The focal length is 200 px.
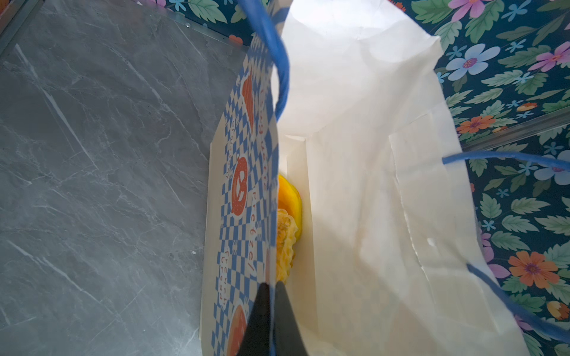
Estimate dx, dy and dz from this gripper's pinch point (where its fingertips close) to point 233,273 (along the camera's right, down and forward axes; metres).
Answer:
(-0.029, 0.011, 0.047)

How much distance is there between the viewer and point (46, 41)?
0.980 feet

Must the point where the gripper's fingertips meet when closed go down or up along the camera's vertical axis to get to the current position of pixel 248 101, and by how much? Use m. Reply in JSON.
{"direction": "up", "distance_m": 0.095}

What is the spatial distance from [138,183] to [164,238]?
0.284 ft

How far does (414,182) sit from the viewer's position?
0.20 meters

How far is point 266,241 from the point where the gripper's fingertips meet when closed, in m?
0.03

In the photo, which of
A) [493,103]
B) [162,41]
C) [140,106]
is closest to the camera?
[140,106]

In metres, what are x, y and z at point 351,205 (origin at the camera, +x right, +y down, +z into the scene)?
(0.103, 0.033, 0.266)

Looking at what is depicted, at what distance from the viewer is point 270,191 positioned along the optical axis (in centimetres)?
9.0

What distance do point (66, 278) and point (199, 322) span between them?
6.76 inches

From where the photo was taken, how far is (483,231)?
0.65 m

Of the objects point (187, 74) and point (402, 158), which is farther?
point (187, 74)

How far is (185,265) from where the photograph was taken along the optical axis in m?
0.29

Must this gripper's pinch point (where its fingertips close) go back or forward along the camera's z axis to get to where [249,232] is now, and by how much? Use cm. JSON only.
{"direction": "forward", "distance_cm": 2.0}

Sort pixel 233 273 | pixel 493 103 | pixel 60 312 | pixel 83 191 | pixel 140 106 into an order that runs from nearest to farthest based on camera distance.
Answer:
pixel 233 273
pixel 60 312
pixel 83 191
pixel 140 106
pixel 493 103

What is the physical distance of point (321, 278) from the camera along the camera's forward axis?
273 mm

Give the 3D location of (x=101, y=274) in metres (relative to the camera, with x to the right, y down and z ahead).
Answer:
(-0.223, 0.114, 0.255)

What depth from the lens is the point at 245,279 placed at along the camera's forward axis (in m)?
0.11

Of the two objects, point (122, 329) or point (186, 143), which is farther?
point (186, 143)

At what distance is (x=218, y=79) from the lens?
396 mm

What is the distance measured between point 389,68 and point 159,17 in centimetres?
43.2

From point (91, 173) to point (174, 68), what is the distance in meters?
0.21

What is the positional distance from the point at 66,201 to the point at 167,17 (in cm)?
35.5

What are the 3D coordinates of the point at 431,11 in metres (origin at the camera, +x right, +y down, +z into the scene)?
(0.290, -0.291, 0.368)

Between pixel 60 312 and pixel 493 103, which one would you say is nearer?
pixel 60 312

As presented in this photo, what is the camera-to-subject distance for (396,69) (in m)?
0.18

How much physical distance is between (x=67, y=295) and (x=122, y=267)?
0.06 metres
